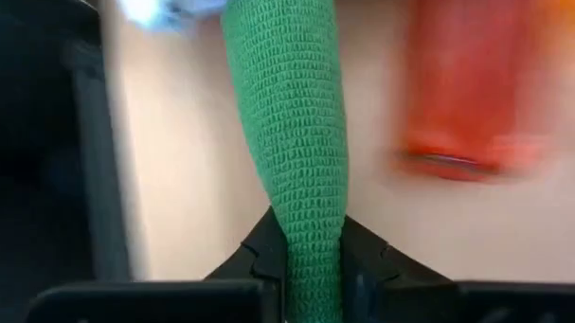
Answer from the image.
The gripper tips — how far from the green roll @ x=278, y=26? 6.3 centimeters.
